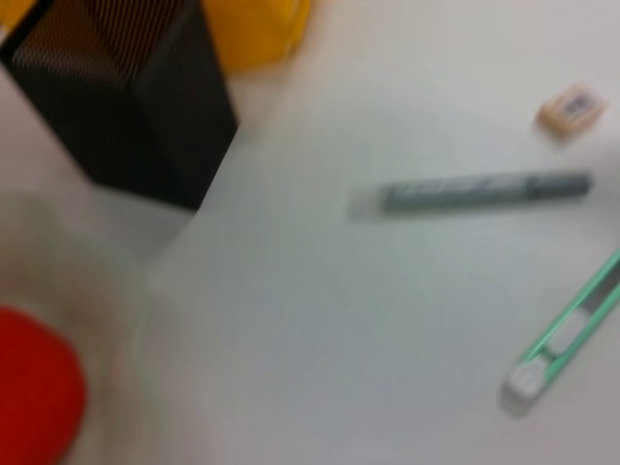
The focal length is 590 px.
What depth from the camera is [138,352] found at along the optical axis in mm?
305

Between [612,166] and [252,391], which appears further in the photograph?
[612,166]

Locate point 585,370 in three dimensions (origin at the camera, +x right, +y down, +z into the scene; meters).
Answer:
(0.134, 0.065, 0.284)

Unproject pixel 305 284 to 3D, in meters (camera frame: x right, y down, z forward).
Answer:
(0.001, 0.027, 0.315)

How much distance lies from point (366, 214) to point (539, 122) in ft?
0.39

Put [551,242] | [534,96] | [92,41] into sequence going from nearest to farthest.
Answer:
[92,41], [551,242], [534,96]

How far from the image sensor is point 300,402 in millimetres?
287

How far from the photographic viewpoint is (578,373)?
0.28 m

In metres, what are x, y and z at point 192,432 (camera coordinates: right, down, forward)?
(-0.053, 0.095, 0.284)

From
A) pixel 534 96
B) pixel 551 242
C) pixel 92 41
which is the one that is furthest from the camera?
pixel 534 96

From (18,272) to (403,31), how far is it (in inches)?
11.03

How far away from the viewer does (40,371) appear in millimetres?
261

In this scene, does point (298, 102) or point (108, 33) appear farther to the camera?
point (298, 102)

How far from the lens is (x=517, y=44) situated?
0.39m

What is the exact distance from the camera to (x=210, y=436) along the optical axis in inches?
11.13

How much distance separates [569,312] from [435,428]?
3.36 inches

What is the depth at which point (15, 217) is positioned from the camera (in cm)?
29.3

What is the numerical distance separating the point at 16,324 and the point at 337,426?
0.15m

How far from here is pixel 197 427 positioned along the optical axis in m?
0.28

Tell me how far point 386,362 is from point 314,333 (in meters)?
0.04

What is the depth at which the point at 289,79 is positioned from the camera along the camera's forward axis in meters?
0.39

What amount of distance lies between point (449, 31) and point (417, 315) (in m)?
0.20
